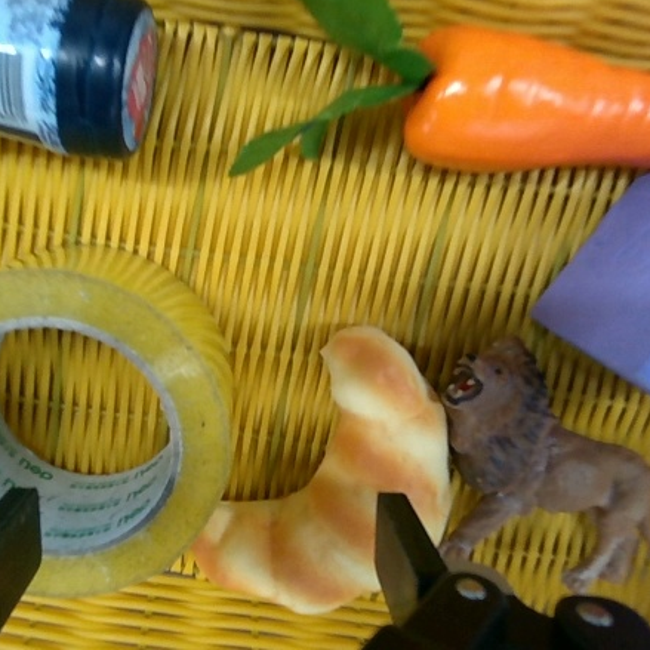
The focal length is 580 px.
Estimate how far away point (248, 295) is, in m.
0.216
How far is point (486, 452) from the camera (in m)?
0.194
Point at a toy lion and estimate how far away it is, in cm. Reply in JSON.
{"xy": [551, 473], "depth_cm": 19.5}
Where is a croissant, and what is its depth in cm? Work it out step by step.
Pixel: (344, 487)
Edge pixels: (275, 603), (423, 379)
Apparent size = √((423 - 275)² + (603 - 379)²) = 268 px
True size ≈ 9.9 cm
Depth = focal length × true size / apparent size = 580 × 9.9 / 268 = 21.4 cm
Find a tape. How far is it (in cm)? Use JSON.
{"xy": [48, 428], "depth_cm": 23.2}
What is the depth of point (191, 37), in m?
0.194
